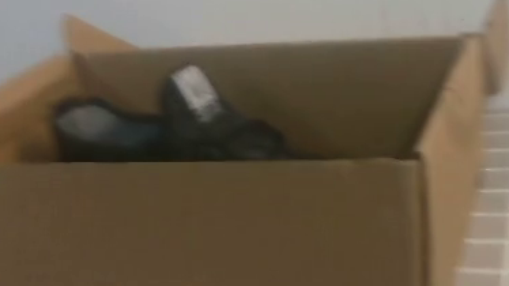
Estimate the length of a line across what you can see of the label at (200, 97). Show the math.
Real size: about 3.3 cm
Opposite edges: (182, 69), (213, 116)
Apparent size = sqrt((213 - 182)^2 + (116 - 69)^2) = 56 px
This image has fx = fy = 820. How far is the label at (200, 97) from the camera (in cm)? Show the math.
Depth = focal length * real size / apparent size = 820 * 3.3 / 56 = 48.3 cm
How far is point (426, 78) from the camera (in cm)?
57.0
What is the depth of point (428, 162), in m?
0.384
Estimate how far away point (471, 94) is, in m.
0.505
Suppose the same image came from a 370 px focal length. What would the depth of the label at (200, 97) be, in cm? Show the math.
Depth = focal length * real size / apparent size = 370 * 3.3 / 56 = 21.8 cm
